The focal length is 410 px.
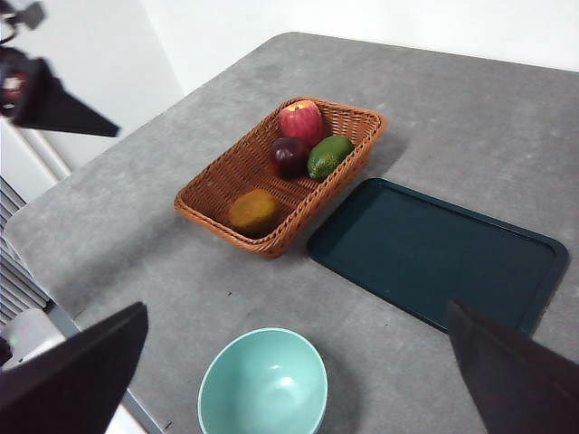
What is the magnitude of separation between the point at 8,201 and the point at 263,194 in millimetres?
1214

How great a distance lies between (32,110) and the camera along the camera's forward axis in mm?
364

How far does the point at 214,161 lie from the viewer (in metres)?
0.604

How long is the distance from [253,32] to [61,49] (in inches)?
24.69

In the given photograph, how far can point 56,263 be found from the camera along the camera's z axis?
0.625 metres

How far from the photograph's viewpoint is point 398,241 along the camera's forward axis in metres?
0.509

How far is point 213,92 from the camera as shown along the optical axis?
891mm

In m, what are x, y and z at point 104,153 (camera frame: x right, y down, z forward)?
(-0.382, -0.125, 0.815)

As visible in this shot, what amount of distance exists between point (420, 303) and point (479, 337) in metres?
0.362

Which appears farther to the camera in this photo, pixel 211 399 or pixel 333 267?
pixel 333 267

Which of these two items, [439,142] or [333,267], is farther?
[439,142]

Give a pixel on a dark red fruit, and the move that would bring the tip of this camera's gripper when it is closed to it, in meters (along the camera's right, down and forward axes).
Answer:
(289,154), offset (-0.011, -0.118, 0.458)

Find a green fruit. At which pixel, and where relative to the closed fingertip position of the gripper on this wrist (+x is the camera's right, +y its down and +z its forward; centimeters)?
(327, 156), offset (4.2, -11.2, 44.1)

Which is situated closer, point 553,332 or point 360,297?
point 553,332

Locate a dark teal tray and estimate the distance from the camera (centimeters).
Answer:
(434, 254), 48.5 centimeters

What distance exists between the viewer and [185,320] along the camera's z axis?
503 mm

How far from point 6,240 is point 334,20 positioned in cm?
78.3

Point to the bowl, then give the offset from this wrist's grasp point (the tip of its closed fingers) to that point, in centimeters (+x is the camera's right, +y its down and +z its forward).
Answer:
[263, 384], offset (-3.5, 14.3, 29.4)

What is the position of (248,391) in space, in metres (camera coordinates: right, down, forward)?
(-0.049, 0.176, 0.412)

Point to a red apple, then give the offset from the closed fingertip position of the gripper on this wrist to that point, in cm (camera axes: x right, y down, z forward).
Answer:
(303,118), offset (0.9, -17.7, 49.3)

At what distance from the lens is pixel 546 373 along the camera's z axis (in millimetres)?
80

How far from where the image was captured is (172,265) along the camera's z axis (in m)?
0.570

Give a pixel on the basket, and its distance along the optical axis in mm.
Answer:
(227, 231), 505 mm
